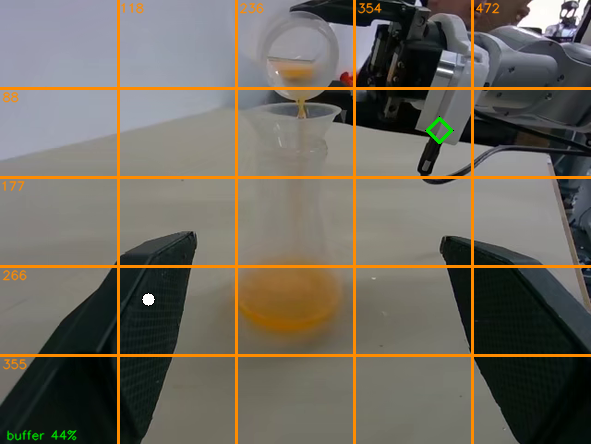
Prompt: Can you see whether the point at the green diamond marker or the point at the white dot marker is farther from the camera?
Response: the point at the green diamond marker

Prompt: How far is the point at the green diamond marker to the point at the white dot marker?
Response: 0.211 m

